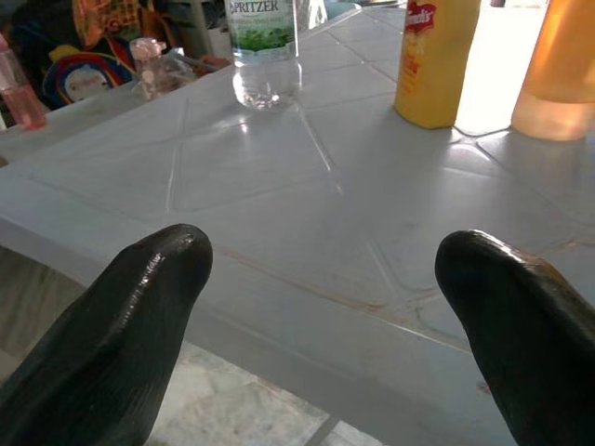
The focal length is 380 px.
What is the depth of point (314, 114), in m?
0.337
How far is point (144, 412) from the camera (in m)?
0.069
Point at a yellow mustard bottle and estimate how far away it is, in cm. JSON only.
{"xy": [434, 59], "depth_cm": 27.6}
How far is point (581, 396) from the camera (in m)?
0.058
